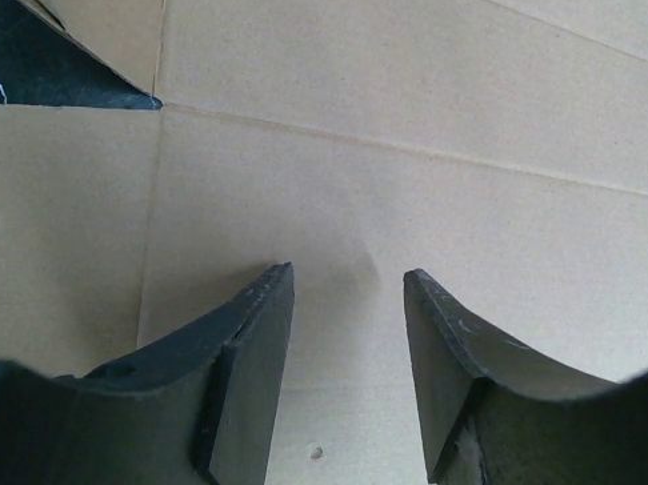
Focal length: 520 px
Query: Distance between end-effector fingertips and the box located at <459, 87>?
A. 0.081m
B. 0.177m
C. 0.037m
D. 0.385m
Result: A
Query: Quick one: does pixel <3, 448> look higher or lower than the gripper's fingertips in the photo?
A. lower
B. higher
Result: A
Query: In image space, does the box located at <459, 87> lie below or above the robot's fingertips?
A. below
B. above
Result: B
